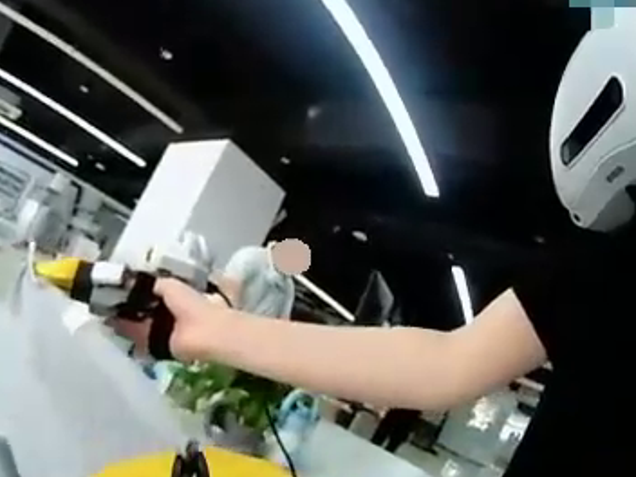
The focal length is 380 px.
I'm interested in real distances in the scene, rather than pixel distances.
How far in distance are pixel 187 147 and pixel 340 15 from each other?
293.0cm

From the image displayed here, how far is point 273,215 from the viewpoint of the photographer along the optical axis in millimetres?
4376

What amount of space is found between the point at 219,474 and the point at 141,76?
3.987 metres

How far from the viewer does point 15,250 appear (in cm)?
204.6

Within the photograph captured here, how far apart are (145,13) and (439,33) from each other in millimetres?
2178

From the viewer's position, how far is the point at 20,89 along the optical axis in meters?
4.218

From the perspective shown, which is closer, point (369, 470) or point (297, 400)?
point (297, 400)

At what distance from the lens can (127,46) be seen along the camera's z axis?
2.887 metres

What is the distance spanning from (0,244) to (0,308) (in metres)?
1.837

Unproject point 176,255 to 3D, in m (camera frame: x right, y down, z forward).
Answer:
(-0.147, 0.017, 0.380)

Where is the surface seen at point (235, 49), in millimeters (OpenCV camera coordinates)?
(-539, -1468, 2668)

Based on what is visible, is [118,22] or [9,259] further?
[118,22]

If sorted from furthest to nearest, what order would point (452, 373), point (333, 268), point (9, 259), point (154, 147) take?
point (333, 268) > point (154, 147) > point (9, 259) > point (452, 373)

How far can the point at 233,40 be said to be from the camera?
2.584 metres

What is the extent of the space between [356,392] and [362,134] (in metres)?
2.973

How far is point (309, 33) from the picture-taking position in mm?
2327

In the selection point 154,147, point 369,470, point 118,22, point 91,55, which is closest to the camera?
point 369,470

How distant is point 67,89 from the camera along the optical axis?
3807 millimetres

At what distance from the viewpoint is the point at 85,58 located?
3.091 meters

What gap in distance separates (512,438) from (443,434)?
1.231 meters

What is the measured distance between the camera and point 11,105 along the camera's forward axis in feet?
14.805

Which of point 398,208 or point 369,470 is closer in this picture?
point 369,470

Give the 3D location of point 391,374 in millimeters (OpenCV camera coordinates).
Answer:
(76, 127, 352)
